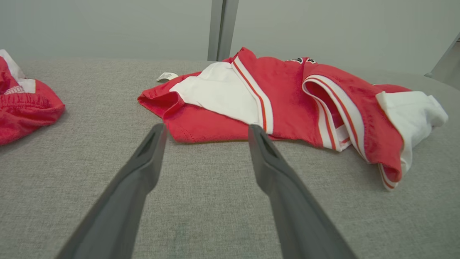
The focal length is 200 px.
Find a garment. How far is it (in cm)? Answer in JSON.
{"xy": [311, 103], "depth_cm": 24.8}
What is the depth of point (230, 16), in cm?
62.1
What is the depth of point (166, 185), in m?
0.18
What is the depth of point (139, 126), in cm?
22.9
